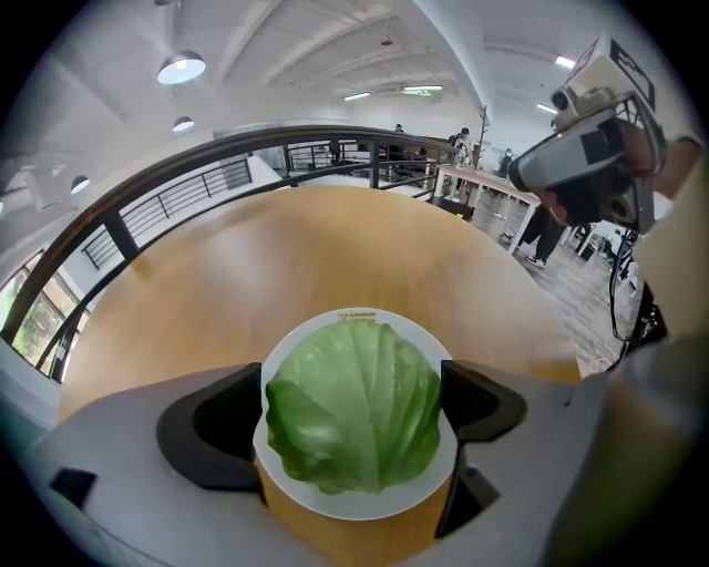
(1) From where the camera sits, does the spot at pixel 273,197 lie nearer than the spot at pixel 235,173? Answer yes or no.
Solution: Yes.
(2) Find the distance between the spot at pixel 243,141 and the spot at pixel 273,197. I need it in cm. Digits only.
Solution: 28.7
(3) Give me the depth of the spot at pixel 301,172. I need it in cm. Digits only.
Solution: 526.1
